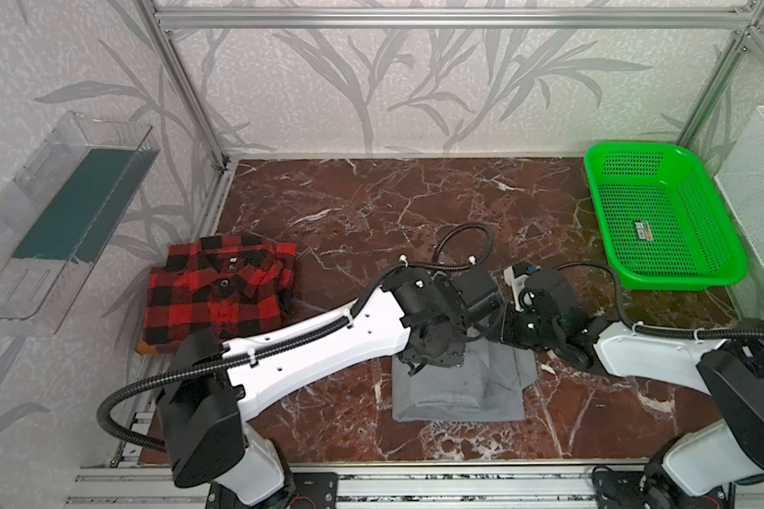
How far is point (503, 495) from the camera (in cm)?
77.2
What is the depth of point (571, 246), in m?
1.08
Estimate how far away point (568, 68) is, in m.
1.10
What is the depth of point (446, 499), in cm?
77.0
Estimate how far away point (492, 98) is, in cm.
116.7
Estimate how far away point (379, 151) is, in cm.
128.2
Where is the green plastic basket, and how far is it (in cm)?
(664, 226), 110.9 cm
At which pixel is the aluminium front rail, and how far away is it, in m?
(92, 498), 0.769 m
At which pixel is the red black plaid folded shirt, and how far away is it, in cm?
(209, 281), 90.9 cm
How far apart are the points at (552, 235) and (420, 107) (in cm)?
44.3
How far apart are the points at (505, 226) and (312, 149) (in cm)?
55.1
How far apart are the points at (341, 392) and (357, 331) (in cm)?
44.0
